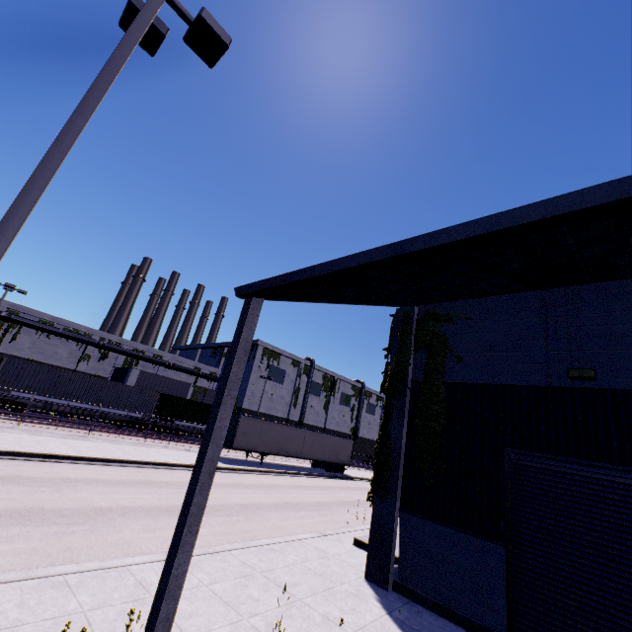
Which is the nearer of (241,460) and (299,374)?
(241,460)

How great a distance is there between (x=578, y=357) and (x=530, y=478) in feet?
9.56

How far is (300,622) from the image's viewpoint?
5.66 m

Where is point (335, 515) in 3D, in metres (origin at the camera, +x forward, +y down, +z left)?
(15.41, 9.75, -0.94)

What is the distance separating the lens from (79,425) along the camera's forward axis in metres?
25.8

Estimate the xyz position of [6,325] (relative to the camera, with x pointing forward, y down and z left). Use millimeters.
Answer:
(37594, 1116, 36830)

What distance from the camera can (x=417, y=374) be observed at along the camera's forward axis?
31.3 feet

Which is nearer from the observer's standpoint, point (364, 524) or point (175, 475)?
point (364, 524)

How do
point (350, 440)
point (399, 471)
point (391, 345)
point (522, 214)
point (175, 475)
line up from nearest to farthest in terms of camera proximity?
point (522, 214), point (399, 471), point (391, 345), point (175, 475), point (350, 440)

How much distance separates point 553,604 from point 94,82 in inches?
469

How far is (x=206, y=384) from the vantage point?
5500cm

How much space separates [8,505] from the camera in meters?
8.67

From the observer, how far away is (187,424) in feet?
112

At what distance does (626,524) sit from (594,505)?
1.56 ft

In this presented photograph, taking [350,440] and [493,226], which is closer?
[493,226]

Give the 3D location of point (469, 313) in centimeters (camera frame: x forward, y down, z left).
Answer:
(922, -7, -448)

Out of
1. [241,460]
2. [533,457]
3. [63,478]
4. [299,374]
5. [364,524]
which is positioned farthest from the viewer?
[299,374]

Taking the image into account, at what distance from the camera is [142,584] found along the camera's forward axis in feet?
19.1

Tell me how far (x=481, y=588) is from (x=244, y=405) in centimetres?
4473

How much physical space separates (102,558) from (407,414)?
8.10m

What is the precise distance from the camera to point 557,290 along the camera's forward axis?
26.1ft

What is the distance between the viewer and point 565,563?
6211mm

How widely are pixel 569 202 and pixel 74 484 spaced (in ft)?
52.5
